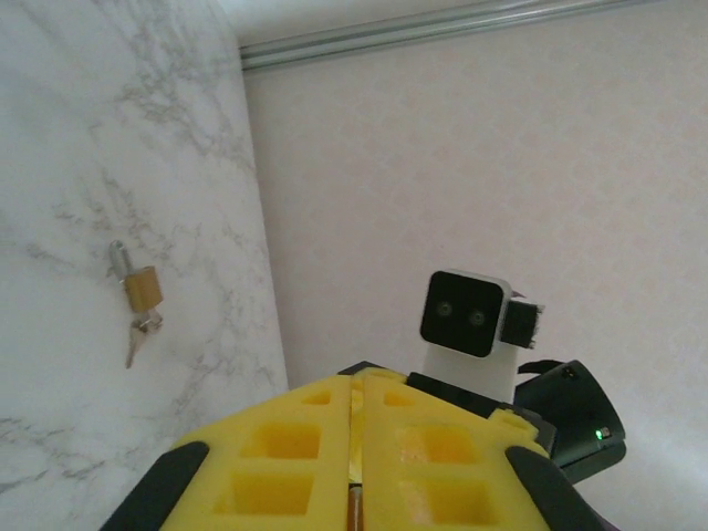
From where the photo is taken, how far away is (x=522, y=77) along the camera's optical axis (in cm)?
72.3

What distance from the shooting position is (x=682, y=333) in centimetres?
69.9

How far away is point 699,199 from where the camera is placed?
707 mm

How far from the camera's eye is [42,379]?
0.631 ft

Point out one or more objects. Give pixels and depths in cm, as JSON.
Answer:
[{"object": "brass padlock", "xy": [142, 289], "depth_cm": 27.5}]

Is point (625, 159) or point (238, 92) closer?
point (238, 92)

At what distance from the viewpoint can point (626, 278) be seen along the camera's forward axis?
2.316 feet

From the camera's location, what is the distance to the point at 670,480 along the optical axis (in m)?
0.696

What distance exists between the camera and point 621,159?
0.713m

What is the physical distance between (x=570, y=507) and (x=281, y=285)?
68.5 centimetres

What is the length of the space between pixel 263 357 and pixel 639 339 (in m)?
0.602

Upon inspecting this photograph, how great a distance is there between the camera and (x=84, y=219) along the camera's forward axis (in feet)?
0.789

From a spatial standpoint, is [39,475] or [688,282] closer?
[39,475]

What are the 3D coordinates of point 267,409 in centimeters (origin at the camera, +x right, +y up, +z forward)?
(-1.5, -2.5, 7.4)

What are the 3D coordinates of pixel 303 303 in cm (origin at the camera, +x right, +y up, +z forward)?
(-8.1, -6.6, 71.9)

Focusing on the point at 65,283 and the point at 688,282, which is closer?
the point at 65,283

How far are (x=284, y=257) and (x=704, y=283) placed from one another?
0.689 m

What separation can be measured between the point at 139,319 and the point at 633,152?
77.6cm
